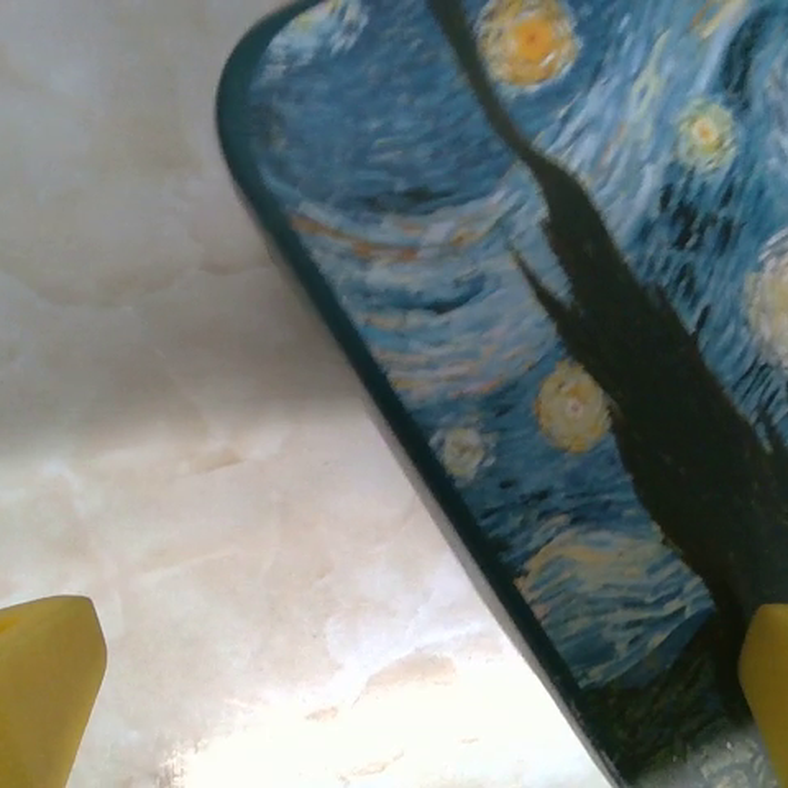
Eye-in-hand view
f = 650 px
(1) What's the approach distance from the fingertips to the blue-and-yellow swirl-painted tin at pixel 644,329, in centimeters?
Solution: approximately 1.3 cm
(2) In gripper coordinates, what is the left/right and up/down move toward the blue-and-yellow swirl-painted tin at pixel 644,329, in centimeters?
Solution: right: 2.9 cm and up: 4.2 cm
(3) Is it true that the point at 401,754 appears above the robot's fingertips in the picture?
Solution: no
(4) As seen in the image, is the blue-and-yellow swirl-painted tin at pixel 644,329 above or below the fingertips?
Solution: above
